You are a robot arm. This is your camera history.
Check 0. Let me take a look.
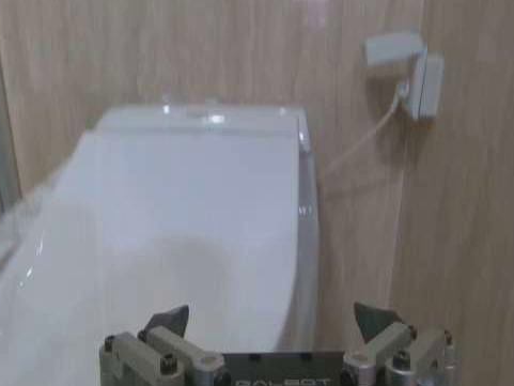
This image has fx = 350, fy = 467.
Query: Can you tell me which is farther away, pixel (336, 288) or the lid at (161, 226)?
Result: pixel (336, 288)
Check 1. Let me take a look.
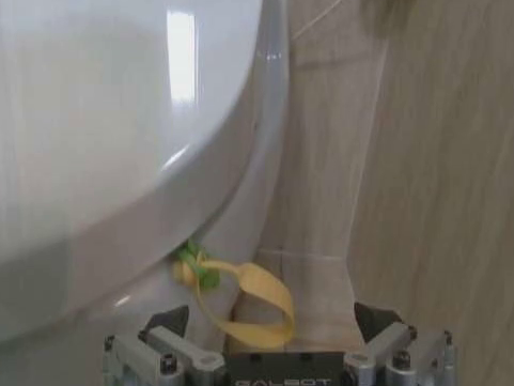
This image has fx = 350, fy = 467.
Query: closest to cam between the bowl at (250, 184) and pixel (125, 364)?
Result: pixel (125, 364)
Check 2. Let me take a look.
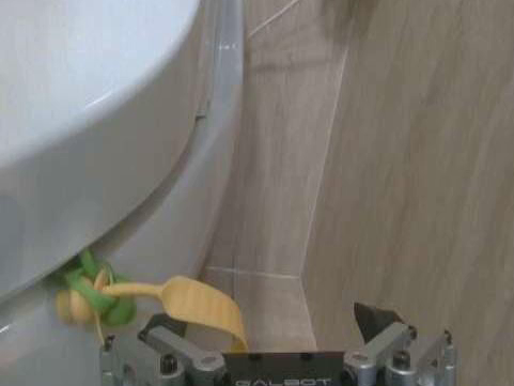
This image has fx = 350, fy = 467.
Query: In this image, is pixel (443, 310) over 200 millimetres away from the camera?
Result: Yes.
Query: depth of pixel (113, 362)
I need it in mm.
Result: 143
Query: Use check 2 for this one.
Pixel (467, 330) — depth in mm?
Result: 371
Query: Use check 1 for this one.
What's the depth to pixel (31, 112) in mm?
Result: 249
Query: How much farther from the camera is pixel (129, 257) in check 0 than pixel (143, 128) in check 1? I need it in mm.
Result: 183
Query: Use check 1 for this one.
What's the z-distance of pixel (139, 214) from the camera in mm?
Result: 213
